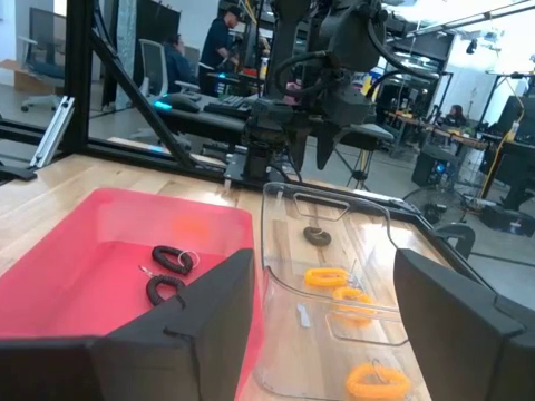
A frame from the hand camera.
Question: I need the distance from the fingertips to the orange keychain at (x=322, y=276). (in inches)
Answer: ~14.8 inches.

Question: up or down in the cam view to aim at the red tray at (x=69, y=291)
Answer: Down.

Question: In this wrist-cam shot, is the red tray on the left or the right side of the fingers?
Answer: Left.

